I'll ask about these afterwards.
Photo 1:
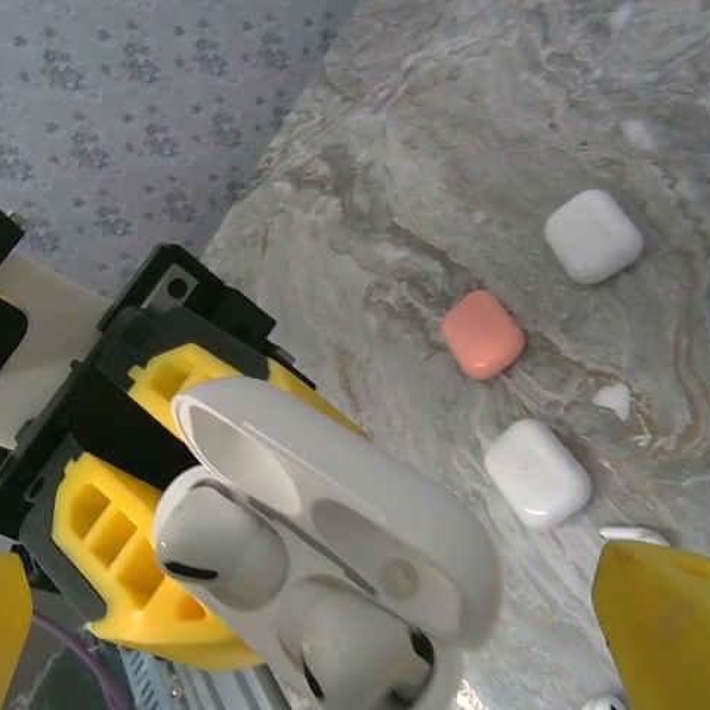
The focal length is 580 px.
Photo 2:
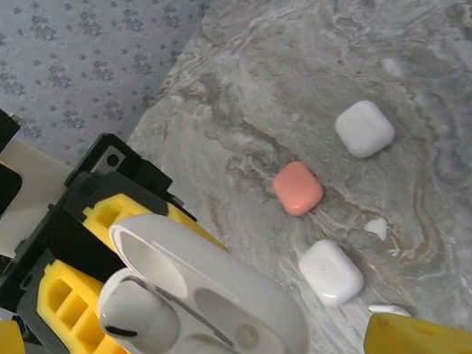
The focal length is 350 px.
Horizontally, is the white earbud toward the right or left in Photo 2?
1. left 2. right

1. left

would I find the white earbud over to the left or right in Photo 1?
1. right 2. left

2. left

